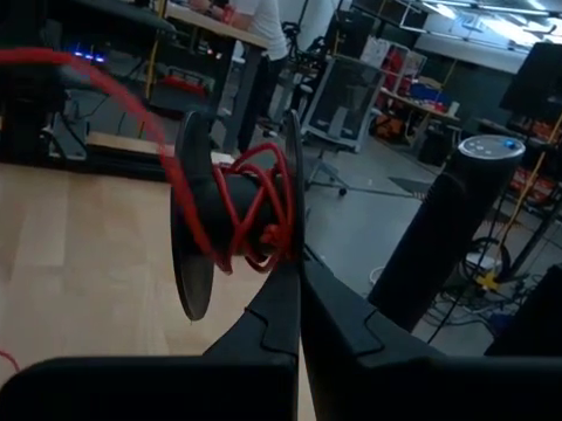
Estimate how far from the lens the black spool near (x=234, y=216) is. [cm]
approximately 11.6 cm
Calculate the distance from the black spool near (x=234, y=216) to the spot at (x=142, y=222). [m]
approximately 0.410 m
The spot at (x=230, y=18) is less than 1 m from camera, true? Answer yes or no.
no
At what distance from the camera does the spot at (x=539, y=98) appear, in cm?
approximately 213.6 cm
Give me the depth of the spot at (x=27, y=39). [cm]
approximately 44.3 cm
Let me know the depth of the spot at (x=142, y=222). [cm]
approximately 49.0 cm
